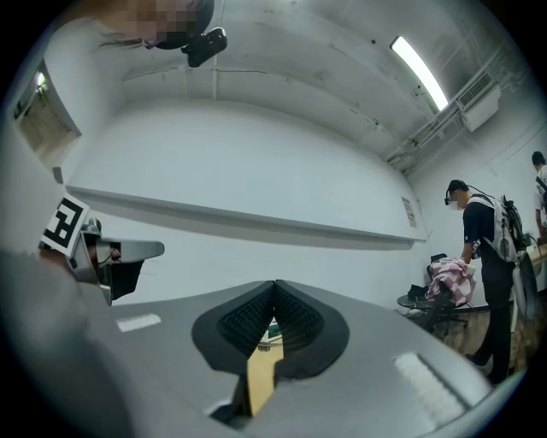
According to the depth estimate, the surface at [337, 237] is 1182 millimeters from the camera.
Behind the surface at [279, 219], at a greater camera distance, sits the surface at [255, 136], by 258 millimeters.
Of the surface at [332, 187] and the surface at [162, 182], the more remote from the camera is the surface at [332, 187].
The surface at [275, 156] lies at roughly 1145 millimeters from the camera.
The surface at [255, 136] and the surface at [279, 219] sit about 910 millimeters from each other.
